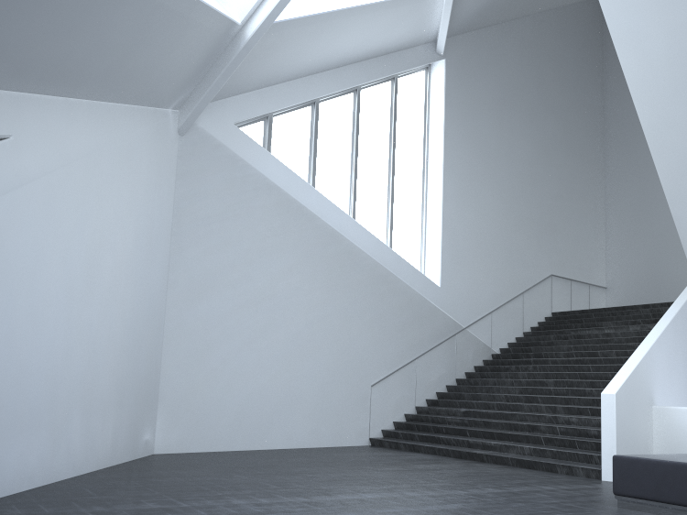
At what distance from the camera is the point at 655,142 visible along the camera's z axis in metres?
14.5

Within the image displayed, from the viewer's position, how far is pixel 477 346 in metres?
20.6

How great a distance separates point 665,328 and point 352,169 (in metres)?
7.85

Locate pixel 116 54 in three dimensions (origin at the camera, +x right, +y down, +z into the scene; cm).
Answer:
(-280, -252, 1024)

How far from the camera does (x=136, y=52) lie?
421 inches

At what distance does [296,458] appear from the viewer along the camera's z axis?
13794mm

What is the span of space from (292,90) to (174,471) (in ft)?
27.9

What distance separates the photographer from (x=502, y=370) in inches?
766

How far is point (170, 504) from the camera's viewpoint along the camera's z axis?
324 inches

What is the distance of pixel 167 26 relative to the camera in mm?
10785

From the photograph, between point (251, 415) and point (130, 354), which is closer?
point (130, 354)

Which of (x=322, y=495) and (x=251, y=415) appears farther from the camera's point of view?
(x=251, y=415)

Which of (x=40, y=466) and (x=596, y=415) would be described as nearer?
(x=40, y=466)

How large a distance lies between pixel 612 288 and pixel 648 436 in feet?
43.5

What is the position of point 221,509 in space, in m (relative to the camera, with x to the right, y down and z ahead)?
(-1.19, 2.46, 8.03)

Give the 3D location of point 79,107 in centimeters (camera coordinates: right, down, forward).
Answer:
(-333, -189, 1045)

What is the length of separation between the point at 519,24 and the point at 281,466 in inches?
630

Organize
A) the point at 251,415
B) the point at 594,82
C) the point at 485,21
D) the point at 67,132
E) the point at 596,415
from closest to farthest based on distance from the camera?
the point at 67,132
the point at 596,415
the point at 251,415
the point at 485,21
the point at 594,82

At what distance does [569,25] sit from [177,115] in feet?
51.2

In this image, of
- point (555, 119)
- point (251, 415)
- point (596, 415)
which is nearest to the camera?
point (596, 415)

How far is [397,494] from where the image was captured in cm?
949

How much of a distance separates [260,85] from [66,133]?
21.7 feet

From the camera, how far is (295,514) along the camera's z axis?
25.6 feet
